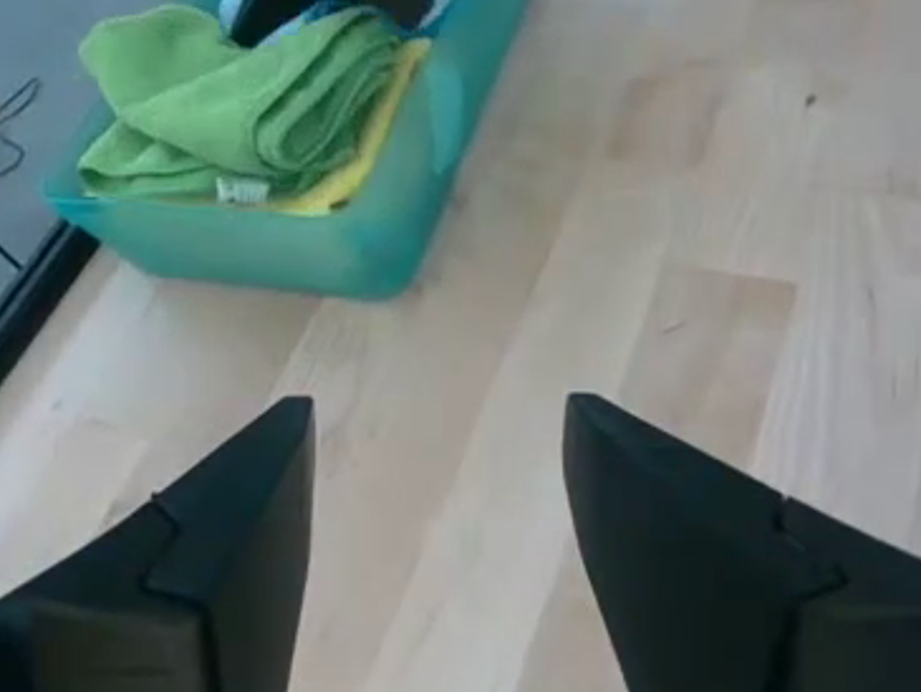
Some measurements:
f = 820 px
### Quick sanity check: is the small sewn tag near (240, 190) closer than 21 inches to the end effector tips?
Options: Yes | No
Yes

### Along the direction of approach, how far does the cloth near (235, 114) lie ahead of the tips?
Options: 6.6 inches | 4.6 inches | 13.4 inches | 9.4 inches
9.4 inches

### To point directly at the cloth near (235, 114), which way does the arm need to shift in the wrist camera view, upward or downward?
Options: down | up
up

